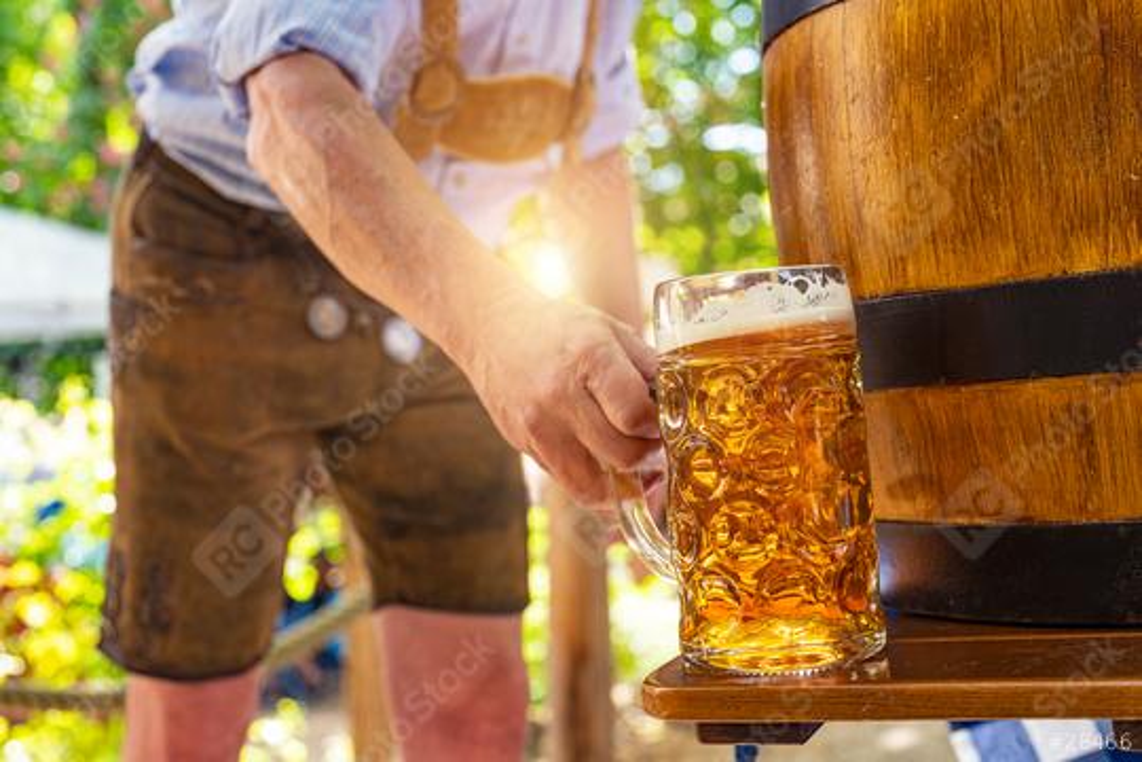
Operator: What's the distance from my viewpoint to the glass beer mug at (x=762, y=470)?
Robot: Around 1.12m.
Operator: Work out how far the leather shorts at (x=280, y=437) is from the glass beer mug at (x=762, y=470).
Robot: Around 0.86m.
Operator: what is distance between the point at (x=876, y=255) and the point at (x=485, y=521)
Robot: Around 0.80m.
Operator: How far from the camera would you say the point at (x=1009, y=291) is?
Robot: Around 1.20m.
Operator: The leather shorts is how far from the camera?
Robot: Around 1.89m.
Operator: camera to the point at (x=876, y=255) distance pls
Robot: Around 1.26m.
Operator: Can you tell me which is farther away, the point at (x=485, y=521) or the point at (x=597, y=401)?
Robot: The point at (x=485, y=521).
